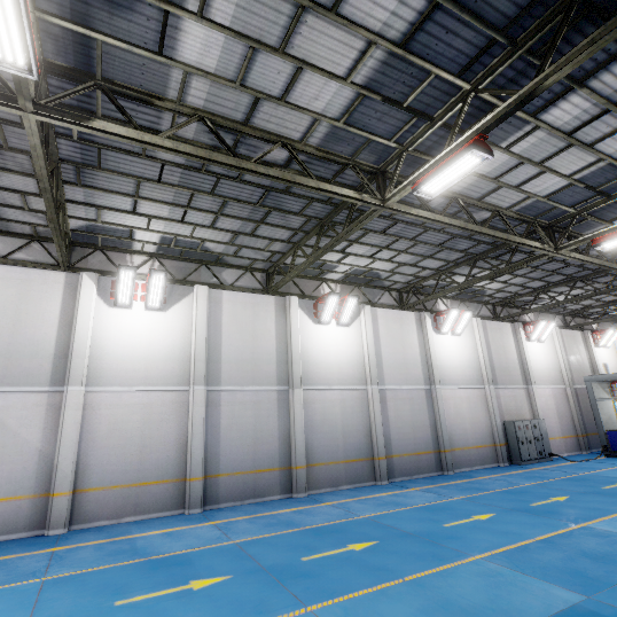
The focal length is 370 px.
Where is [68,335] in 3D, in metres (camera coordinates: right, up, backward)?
(-7.96, -0.89, -11.76)

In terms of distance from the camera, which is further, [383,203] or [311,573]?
[383,203]

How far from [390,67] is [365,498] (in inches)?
518

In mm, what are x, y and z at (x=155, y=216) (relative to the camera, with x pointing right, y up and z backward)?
(-4862, 2916, -11344)

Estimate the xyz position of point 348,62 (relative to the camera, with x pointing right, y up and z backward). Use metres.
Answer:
(0.71, 4.54, -6.77)

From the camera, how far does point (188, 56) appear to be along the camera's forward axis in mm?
6410

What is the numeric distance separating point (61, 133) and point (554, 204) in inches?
552

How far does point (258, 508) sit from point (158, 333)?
7.03 metres

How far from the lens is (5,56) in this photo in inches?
183

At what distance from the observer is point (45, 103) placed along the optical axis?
6.05 m

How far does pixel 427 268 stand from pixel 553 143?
26.1ft

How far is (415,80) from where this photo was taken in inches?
287

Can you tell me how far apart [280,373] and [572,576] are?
1037cm

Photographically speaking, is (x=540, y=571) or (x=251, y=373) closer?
(x=540, y=571)

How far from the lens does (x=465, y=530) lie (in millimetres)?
9610

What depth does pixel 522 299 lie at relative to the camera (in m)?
23.1

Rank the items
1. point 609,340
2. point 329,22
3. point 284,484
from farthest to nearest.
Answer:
point 609,340 > point 284,484 > point 329,22

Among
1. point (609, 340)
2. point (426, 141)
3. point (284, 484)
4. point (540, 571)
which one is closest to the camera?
point (540, 571)

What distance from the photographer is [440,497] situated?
13288mm

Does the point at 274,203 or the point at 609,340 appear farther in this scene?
the point at 609,340

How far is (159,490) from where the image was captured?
11912mm

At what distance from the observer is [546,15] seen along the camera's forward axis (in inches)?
245

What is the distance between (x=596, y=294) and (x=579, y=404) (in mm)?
10059
